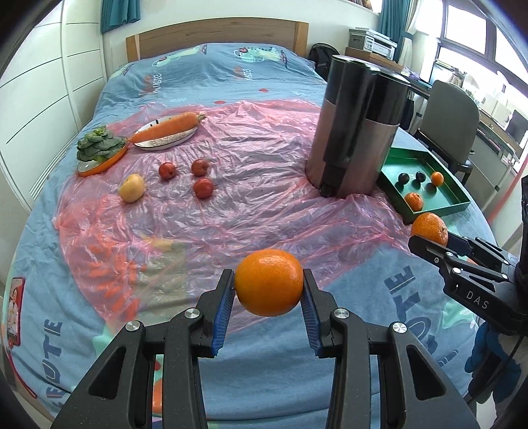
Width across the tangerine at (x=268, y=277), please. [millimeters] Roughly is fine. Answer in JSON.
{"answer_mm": 36}
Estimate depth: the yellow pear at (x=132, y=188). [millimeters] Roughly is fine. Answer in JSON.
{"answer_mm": 296}
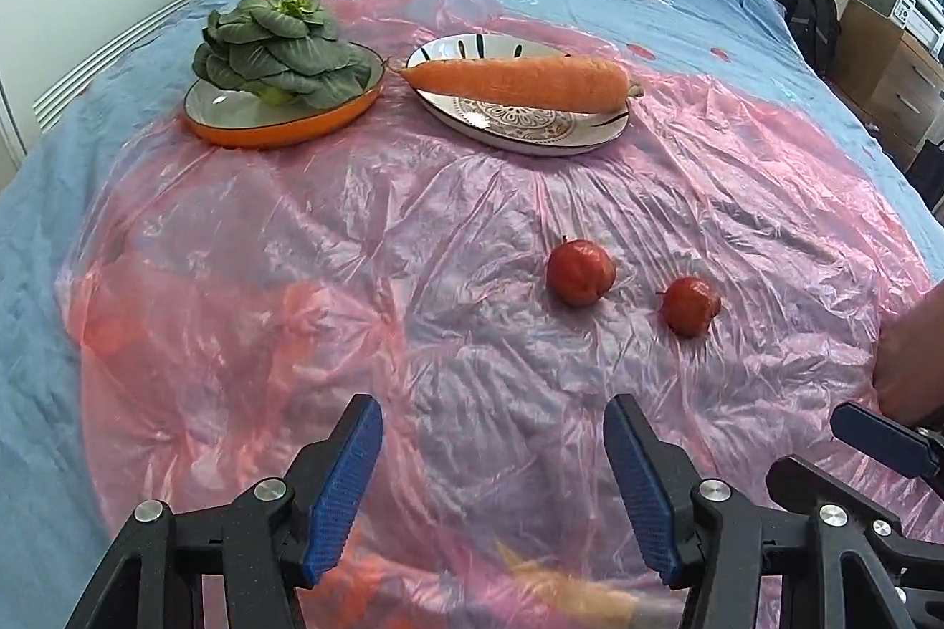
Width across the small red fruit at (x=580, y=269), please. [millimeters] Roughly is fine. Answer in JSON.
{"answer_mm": 34}
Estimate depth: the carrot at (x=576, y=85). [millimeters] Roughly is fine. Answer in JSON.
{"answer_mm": 317}
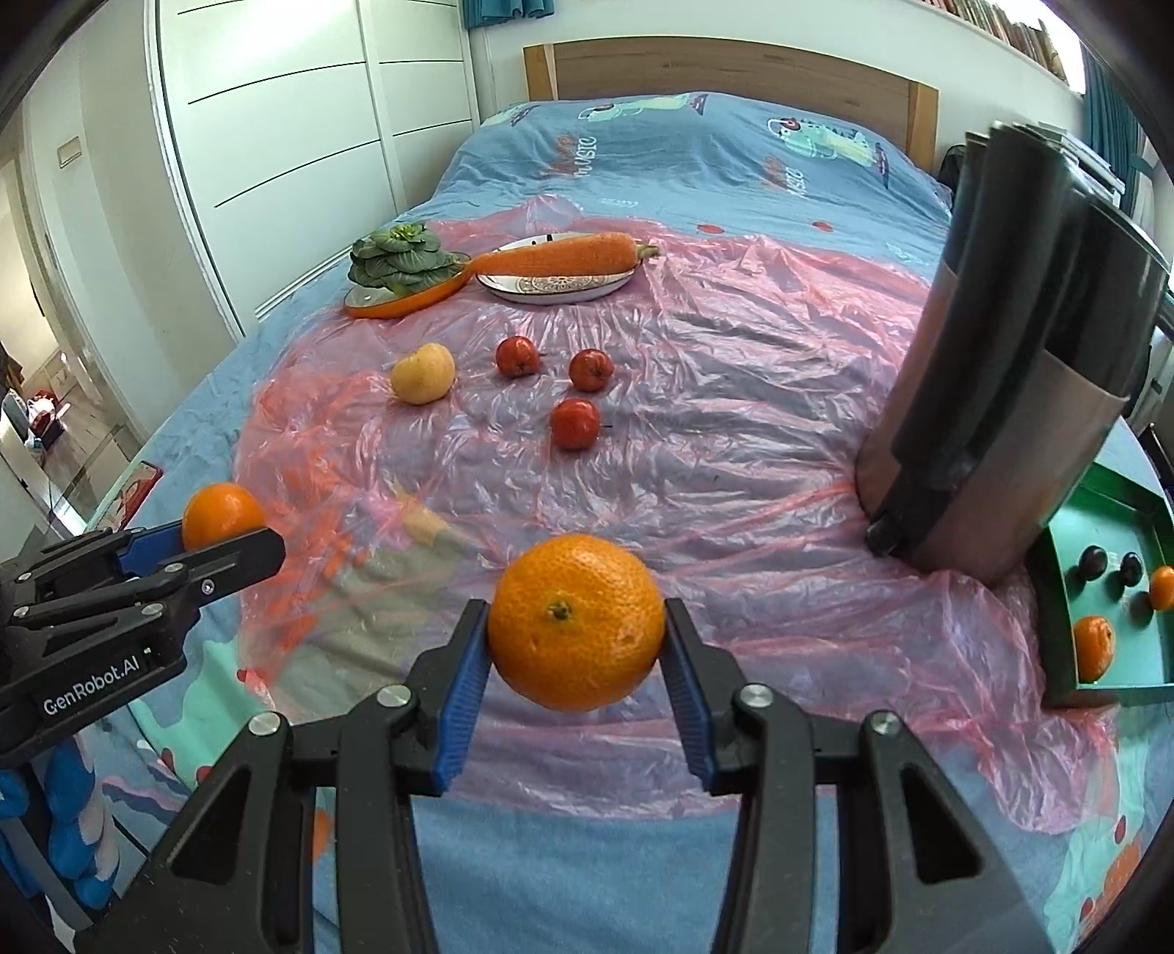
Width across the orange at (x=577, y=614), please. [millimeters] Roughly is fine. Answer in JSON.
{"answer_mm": 41}
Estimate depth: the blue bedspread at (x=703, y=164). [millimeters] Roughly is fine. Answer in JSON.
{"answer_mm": 819}
